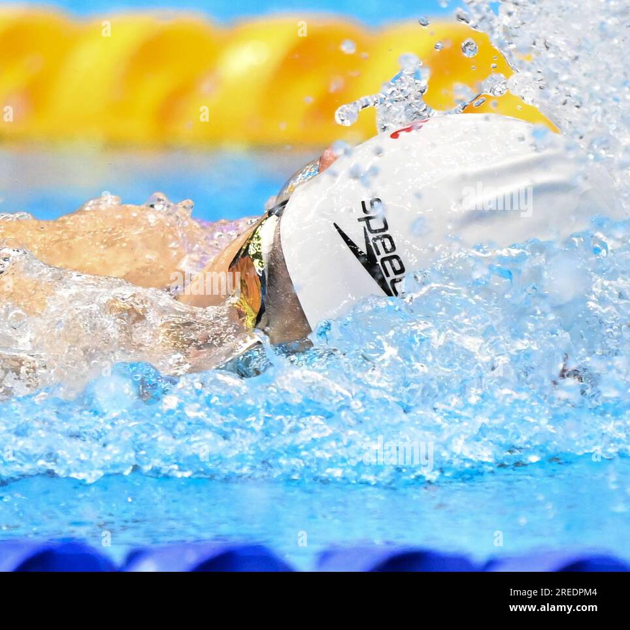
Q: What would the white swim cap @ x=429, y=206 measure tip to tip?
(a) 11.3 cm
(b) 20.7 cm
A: b
